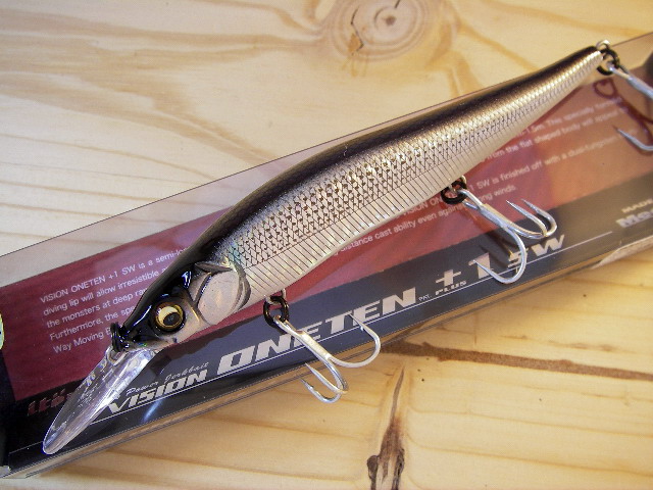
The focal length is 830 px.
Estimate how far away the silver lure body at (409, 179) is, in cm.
16.1
